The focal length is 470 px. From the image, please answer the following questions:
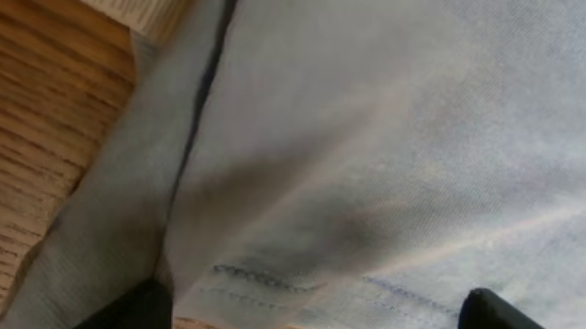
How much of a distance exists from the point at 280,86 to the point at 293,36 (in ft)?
0.040

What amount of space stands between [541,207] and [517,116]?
3.1 centimetres

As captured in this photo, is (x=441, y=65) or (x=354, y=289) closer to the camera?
(x=441, y=65)

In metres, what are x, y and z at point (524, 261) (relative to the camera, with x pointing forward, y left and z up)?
(0.147, -0.073, -0.031)

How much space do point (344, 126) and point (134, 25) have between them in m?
0.056

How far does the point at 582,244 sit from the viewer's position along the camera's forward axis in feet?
0.480

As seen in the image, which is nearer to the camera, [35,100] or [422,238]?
[35,100]

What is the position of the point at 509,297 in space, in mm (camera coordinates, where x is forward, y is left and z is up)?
(152, -71, -44)

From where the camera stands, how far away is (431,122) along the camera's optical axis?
0.123m

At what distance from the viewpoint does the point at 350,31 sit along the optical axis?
111 millimetres

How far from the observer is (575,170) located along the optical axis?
0.441ft

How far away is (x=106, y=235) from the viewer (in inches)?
4.85

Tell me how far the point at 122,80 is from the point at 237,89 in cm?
2.8

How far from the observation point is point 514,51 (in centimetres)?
11.9

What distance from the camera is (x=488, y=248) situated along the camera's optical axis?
14.2cm

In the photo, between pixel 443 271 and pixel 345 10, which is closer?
pixel 345 10

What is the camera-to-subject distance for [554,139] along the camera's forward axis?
0.425 feet

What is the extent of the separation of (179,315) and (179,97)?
64 mm

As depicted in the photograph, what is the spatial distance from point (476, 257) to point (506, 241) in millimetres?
10

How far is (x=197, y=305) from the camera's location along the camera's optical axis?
5.36 inches

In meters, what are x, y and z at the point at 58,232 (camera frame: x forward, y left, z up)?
(0.123, 0.059, -0.017)
